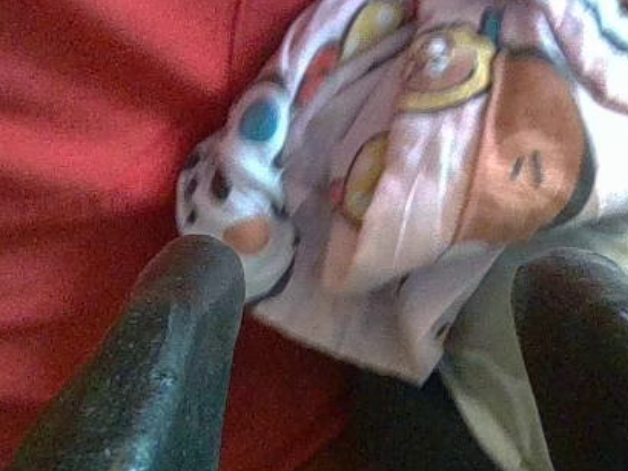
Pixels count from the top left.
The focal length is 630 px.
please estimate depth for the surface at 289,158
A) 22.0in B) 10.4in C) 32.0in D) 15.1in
D
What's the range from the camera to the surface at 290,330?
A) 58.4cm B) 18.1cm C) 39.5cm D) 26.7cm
C
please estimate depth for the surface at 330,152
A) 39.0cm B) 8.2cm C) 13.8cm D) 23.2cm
A
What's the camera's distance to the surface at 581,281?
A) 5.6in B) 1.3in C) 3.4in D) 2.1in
C
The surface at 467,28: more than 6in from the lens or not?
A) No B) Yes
B
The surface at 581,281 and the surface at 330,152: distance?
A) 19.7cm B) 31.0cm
B
